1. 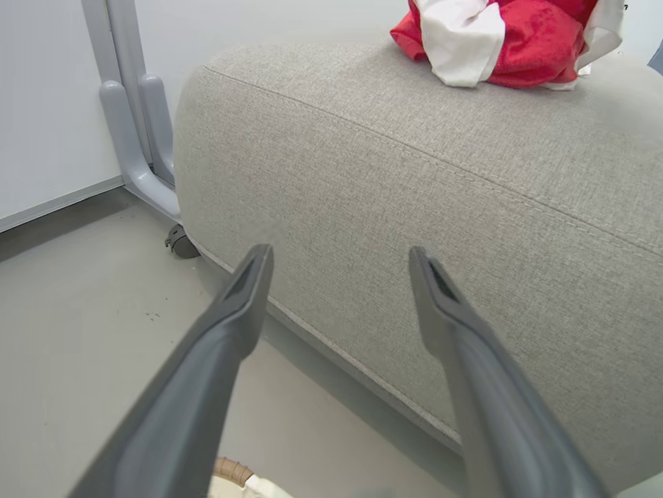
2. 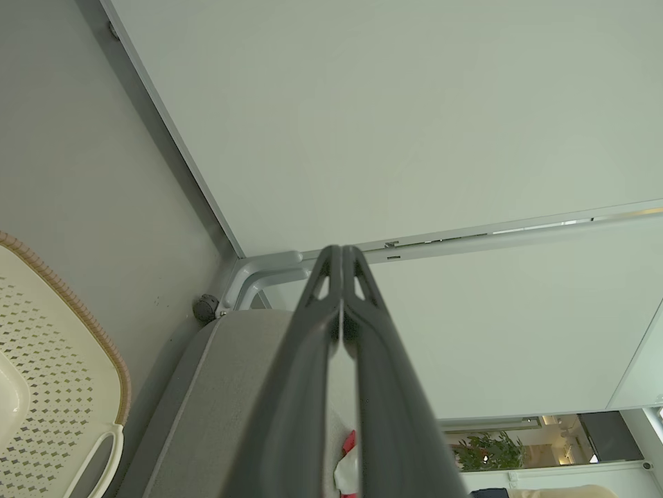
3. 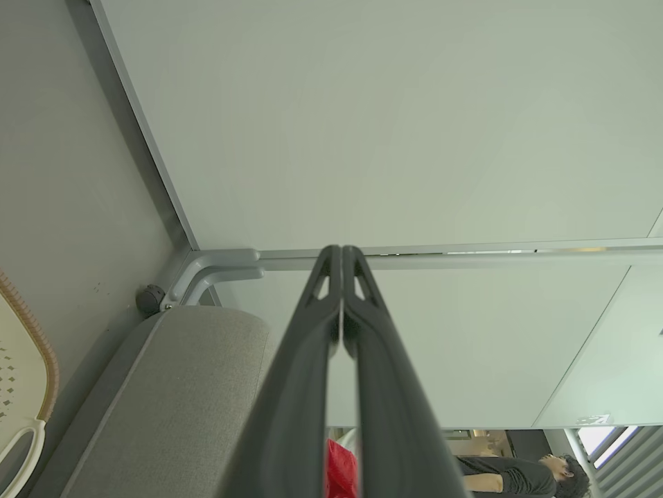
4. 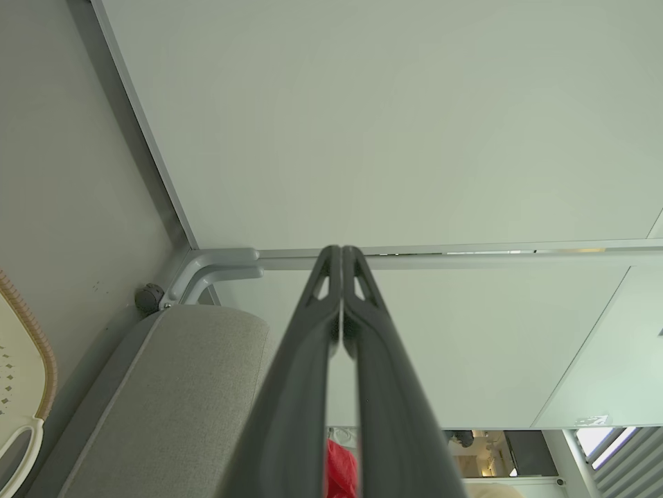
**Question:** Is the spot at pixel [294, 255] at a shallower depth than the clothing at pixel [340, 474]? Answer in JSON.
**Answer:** {"estimate": false}

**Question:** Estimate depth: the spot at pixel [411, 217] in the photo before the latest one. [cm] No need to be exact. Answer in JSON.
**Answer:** {"estimate_cm": 80}

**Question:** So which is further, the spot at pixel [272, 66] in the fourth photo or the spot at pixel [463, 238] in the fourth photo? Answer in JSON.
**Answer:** {"estimate": "spot at pixel [463, 238] in the fourth photo"}

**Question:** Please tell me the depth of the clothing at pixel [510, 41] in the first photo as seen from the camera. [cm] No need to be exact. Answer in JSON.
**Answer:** {"estimate_cm": 26}

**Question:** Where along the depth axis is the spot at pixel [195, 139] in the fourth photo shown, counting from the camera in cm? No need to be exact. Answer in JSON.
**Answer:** {"estimate_cm": 70}

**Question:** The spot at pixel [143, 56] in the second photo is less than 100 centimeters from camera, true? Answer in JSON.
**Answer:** {"estimate": true}

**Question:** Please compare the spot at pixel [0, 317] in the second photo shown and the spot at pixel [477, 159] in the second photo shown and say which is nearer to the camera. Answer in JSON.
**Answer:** {"estimate": "spot at pixel [0, 317] in the second photo shown"}

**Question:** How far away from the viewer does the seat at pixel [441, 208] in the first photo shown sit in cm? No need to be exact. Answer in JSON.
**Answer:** {"estimate_cm": 22}

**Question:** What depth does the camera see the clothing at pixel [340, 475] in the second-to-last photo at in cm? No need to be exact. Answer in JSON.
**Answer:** {"estimate_cm": 56}

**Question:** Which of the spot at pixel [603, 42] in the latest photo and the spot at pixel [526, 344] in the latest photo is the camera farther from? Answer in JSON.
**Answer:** {"estimate": "spot at pixel [526, 344] in the latest photo"}

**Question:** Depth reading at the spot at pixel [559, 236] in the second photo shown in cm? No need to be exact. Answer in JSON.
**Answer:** {"estimate_cm": 82}

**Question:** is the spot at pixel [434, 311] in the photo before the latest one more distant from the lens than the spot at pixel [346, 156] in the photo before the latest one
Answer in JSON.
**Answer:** {"estimate": true}

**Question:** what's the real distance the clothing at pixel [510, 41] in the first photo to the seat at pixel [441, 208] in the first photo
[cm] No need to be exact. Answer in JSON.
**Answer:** {"estimate_cm": 16}

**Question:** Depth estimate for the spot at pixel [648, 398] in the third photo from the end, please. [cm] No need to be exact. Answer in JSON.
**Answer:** {"estimate_cm": 124}

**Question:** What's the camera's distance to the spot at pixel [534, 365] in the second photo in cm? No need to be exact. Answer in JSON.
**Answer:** {"estimate_cm": 115}

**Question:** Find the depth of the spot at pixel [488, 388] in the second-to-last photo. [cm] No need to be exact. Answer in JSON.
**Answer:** {"estimate_cm": 124}

